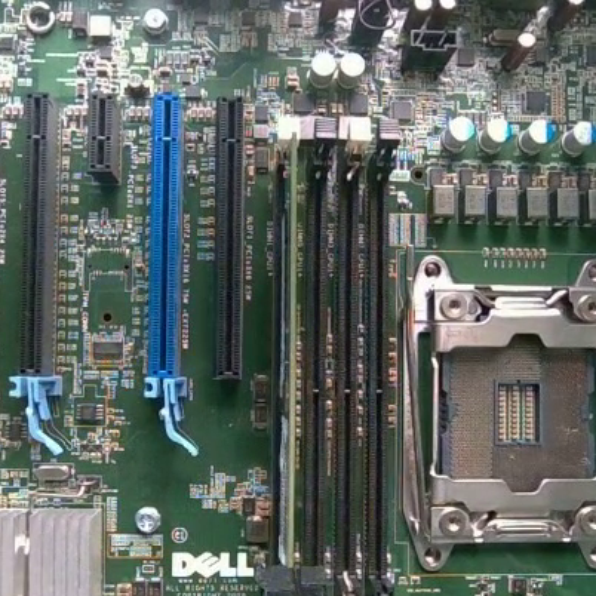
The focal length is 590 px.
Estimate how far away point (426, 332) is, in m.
0.193
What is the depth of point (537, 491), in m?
0.190
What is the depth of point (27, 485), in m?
0.190
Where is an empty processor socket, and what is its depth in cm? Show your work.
Pixel: (522, 417)
Endpoints: (515, 287), (517, 542)
Apparent size = √((517 - 515)² + (542 - 287)²) = 255 px
True size ≈ 8.4 cm
Distance = focal length × true size / apparent size = 590 × 8.4 / 255 = 19.4 cm
